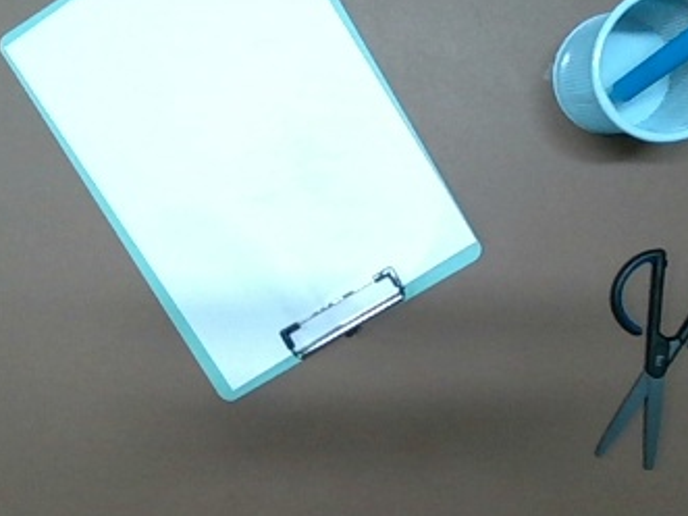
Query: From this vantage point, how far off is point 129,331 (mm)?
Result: 594 mm
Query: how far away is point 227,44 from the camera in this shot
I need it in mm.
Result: 567 mm
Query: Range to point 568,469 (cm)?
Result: 60.4 cm
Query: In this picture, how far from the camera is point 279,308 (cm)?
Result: 58.9 cm
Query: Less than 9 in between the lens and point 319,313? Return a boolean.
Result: False
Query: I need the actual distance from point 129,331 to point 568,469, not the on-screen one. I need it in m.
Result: 0.344 m
